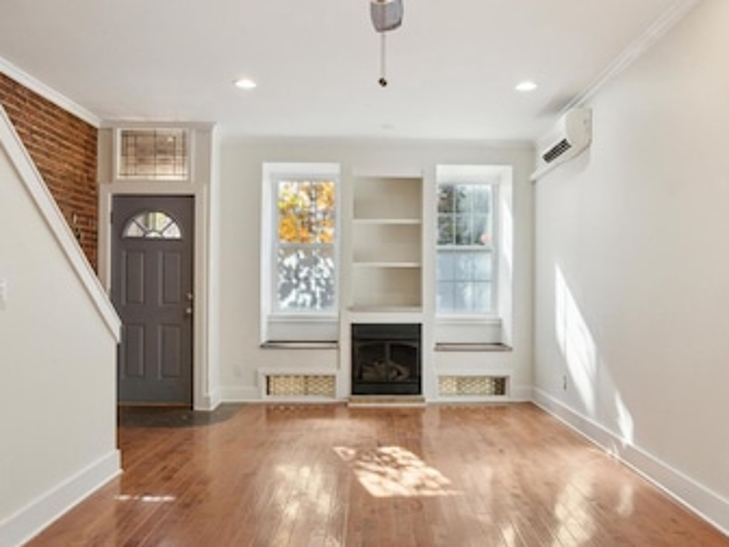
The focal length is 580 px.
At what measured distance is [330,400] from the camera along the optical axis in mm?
5962

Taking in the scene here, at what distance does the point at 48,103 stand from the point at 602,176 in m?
4.35

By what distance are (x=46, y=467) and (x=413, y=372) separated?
3.73 metres

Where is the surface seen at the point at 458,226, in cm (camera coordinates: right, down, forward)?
(107, -51, 653)

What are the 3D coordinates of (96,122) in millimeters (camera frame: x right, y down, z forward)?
(-2506, -1405, 5562)

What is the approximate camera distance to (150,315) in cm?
570

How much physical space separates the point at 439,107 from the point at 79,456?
3.68 metres

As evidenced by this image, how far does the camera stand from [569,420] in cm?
487

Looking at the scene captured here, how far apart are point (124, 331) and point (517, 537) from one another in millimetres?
4346

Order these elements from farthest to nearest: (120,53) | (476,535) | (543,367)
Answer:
(543,367), (120,53), (476,535)

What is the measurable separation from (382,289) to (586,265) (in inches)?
97.5

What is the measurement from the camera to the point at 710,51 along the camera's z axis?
2857 mm

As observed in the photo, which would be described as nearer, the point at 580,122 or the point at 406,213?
the point at 580,122

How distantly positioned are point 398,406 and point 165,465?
256 centimetres

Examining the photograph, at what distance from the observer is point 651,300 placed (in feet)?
11.1

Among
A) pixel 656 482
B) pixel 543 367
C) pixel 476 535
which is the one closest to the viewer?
pixel 476 535

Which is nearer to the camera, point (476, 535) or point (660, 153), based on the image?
point (476, 535)

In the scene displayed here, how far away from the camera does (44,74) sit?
4391 millimetres

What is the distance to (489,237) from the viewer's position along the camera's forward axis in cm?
648

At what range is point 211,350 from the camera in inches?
226

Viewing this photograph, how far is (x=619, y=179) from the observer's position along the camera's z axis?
3.88 metres

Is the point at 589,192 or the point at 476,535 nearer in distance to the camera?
the point at 476,535

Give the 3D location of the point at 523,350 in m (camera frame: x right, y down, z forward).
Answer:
(1.68, 0.81, 6.02)
